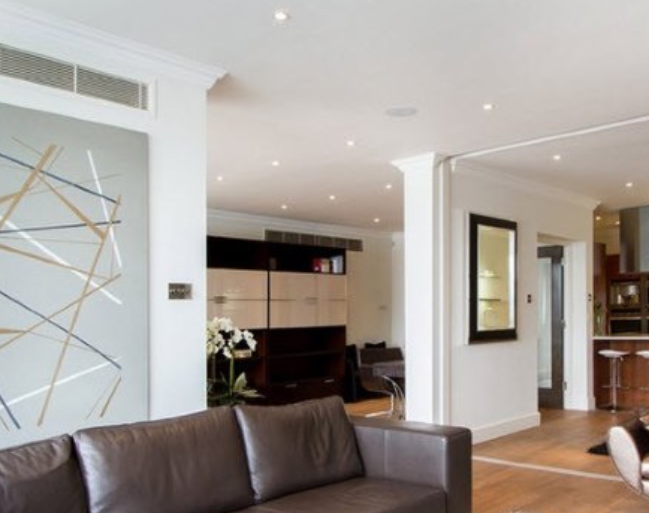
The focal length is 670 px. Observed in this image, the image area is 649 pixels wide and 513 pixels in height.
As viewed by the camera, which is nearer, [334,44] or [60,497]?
[60,497]

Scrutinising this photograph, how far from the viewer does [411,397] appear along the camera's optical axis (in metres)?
5.99

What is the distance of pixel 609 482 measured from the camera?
4737 millimetres

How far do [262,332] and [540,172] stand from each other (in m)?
4.04

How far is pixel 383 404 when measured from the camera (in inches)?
361

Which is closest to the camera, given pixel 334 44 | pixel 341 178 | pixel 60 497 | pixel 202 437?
pixel 60 497

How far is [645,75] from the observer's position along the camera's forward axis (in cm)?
412

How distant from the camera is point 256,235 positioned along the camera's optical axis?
9503 millimetres

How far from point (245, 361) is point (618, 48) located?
6150 millimetres

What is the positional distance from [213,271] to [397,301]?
444 centimetres

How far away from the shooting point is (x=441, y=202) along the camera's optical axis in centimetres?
605

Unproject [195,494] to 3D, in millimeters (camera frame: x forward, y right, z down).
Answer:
(2663, -535, 981)

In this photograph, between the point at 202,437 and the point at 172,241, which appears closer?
the point at 202,437

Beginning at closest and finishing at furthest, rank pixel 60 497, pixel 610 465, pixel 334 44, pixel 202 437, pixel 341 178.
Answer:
pixel 60 497, pixel 202 437, pixel 334 44, pixel 610 465, pixel 341 178

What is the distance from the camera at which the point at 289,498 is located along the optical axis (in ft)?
9.64

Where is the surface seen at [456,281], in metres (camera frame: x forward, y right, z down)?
(6.21, 1.21, 0.25)

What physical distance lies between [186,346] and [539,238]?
524cm

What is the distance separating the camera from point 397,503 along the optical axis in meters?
2.84

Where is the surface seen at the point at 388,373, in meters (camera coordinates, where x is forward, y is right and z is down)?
(7.20, 0.68, 1.27)

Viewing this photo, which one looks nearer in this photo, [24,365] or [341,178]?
[24,365]

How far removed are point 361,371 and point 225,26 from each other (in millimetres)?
5840

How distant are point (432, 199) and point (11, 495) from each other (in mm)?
4501

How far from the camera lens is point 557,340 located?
839 cm
